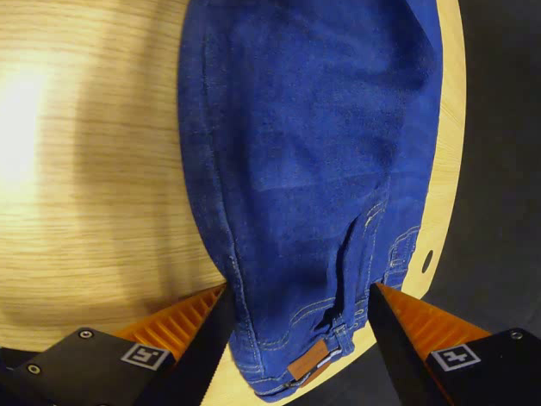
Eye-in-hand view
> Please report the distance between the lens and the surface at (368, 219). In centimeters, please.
about 19.5 cm
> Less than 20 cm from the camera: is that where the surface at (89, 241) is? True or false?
true
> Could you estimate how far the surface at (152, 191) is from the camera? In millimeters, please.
about 106 mm
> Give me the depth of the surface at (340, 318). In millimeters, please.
about 203 mm
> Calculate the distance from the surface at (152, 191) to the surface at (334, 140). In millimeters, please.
about 102 mm
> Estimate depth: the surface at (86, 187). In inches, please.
about 3.4 in
